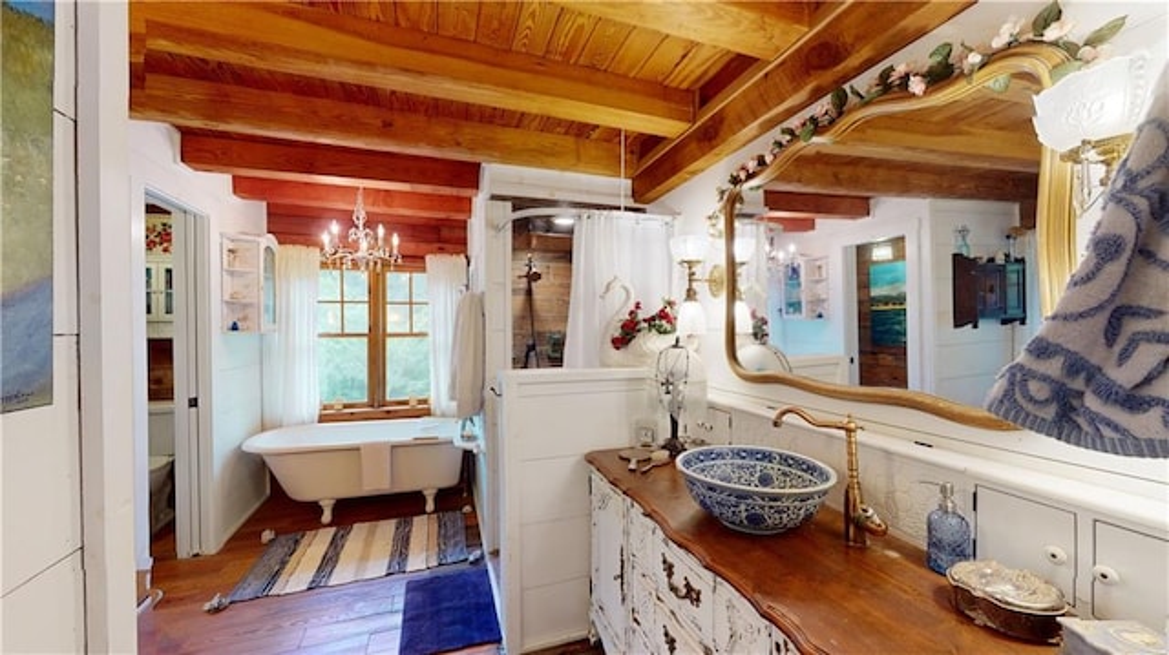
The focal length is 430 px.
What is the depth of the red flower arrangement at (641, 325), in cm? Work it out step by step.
Edge pixels: (610, 337), (676, 316)
Physical span ≈ 35.3 cm
Span in pixels = √((676 - 610)² + (337 - 316)²) = 69 px
Distance = focal length · physical span / span in pixels = 430 · 35.3 / 69 = 220.0 cm
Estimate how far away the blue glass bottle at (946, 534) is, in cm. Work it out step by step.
Edge pixels: (943, 483), (943, 575)
Physical span ≈ 20.2 cm
Span in pixels = 575 - 483 = 92 px
Distance = focal length · physical span / span in pixels = 430 · 20.2 / 92 = 94.4 cm
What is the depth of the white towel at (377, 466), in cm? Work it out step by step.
Edge pixels: (375, 442), (375, 491)
Physical span ≈ 35.5 cm
Span in pixels = 491 - 442 = 49 px
Distance = focal length · physical span / span in pixels = 430 · 35.5 / 49 = 311.5 cm
